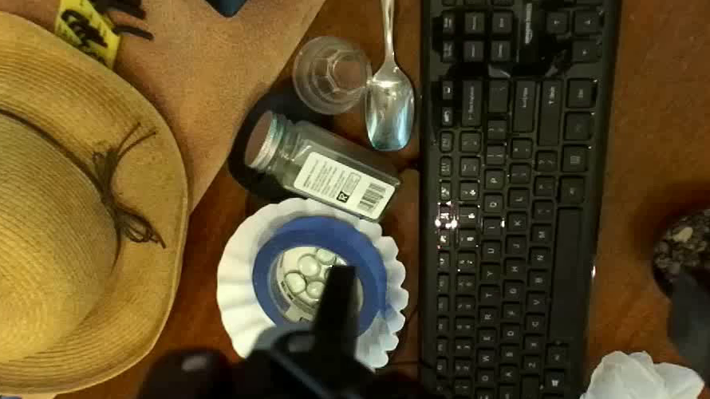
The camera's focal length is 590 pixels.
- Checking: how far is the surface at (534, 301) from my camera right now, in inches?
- 17.8 in.
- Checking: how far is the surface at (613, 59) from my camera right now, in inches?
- 15.7 in.
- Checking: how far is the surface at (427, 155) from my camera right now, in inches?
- 17.2 in.
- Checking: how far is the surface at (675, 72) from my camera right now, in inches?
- 15.9 in.
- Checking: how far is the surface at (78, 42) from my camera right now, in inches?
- 18.5 in.
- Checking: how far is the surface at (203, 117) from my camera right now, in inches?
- 18.9 in.
